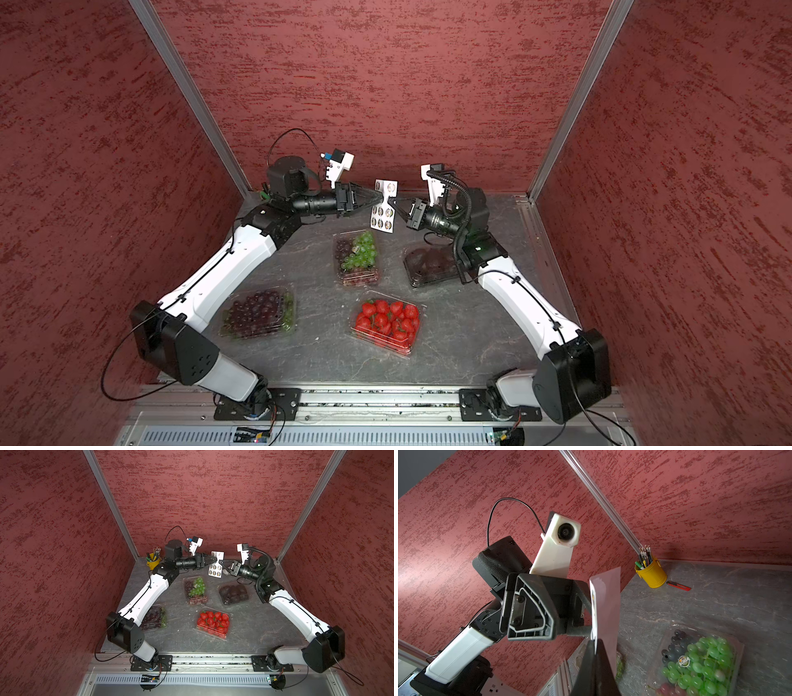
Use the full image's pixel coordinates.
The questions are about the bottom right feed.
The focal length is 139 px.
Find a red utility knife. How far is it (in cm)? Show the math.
Position in the image: (678, 585)
Edges: (666, 581), (690, 590)
Apparent size = √((690 - 666)² + (590 - 581)²) = 26 px
Physical size ≈ 9.7 cm
Distance = focal length × physical size / apparent size = 139 × 9.7 / 26 = 51.9 cm
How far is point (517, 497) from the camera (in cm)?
62.6
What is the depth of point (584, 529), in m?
0.740
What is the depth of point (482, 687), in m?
0.349
